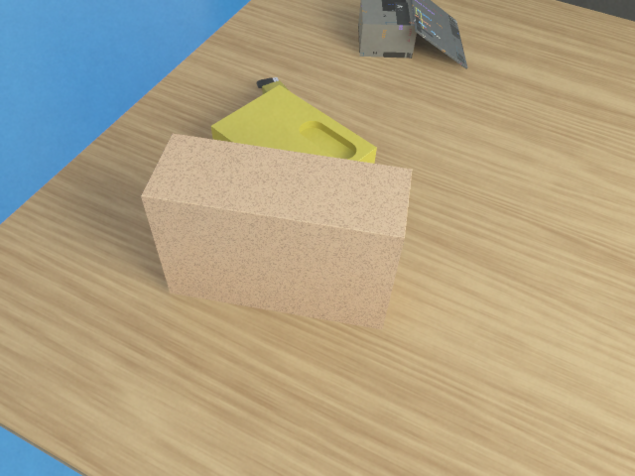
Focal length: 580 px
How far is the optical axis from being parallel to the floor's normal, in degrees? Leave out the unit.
38

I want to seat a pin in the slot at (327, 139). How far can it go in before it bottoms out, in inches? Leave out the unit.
0.5

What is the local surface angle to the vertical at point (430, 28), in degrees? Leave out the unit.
56

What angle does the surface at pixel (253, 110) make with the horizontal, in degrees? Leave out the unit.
0

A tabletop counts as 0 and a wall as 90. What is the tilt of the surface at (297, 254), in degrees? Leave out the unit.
90

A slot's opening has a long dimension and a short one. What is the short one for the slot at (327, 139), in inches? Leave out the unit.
1.5

